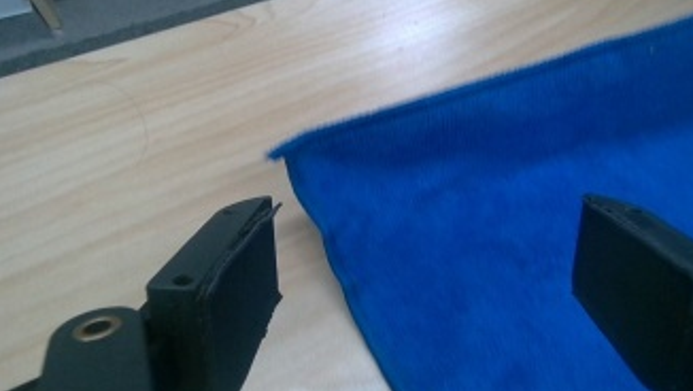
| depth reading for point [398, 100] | 261 mm |
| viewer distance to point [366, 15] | 307 mm |
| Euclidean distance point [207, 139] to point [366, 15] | 137 mm |
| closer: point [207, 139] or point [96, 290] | point [96, 290] |
